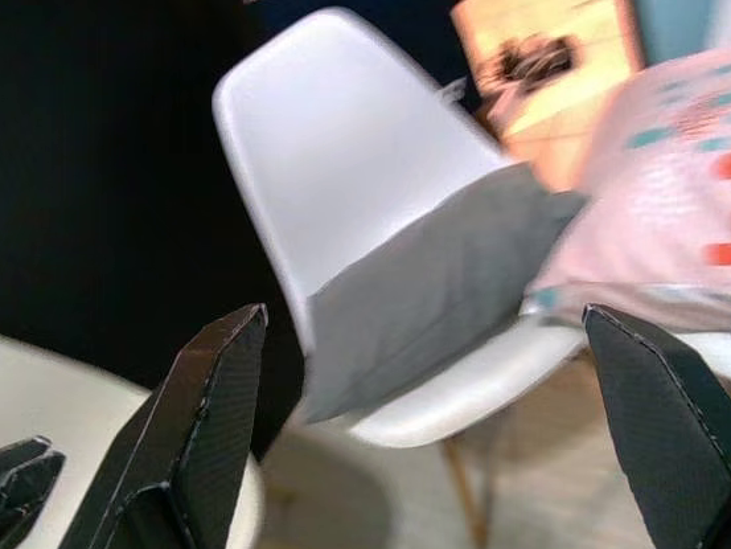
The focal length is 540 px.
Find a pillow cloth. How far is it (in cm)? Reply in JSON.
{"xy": [443, 285], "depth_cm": 62.4}
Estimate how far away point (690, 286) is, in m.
0.457
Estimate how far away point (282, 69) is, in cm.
86.9
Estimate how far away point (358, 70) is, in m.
0.865
